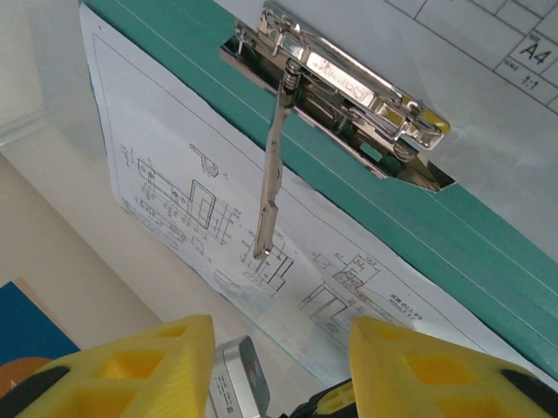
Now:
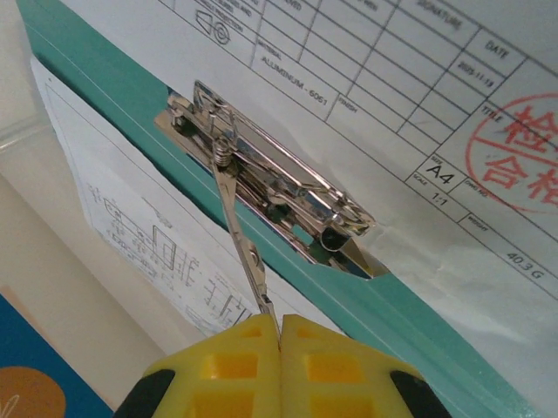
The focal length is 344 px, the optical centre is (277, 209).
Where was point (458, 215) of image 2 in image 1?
[548, 97]
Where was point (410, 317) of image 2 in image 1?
[474, 229]
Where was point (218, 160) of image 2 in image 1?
[288, 82]
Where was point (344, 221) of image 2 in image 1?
[417, 131]
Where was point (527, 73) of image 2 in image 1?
out of view
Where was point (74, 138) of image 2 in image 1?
[116, 93]
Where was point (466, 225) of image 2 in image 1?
[555, 106]
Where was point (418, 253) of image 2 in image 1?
[497, 150]
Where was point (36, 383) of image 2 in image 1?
hidden
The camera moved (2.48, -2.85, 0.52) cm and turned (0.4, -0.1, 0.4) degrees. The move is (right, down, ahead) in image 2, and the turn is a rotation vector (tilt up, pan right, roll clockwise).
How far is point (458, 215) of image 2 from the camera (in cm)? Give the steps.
Match in image 1: (548, 97)
Lens distortion: small
With the camera's turn undone = (548, 97) rotated by (-0.4, 0.1, -0.4) degrees = (548, 98)
Parallax in y = 98 - 215 = -117 px
Pixels from centre = 98 - 209 = -111 px
Depth = (focal length × move down - pixels from centre × move ahead) / parallax = (344 × (-2.85) - (-111) × 0.52) / (-117) = (-980.4 - (-57.72)) / (-117) = -922.68 / (-117) = 7.9 cm
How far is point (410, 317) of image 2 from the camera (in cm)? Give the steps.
Match in image 1: (474, 229)
Lens distortion: small
With the camera's turn undone = (474, 229) rotated by (-0.4, 0.1, -0.4) degrees = (475, 230)
Parallax in y = 230 - 317 = -87 px
Pixels from centre = 230 - 209 = 21 px
Depth = (focal length × move down - pixels from centre × move ahead) / parallax = (344 × (-2.85) - 21 × 0.52) / (-87) = (-980.4 - 10.92) / (-87) = -991.32 / (-87) = 11.4 cm
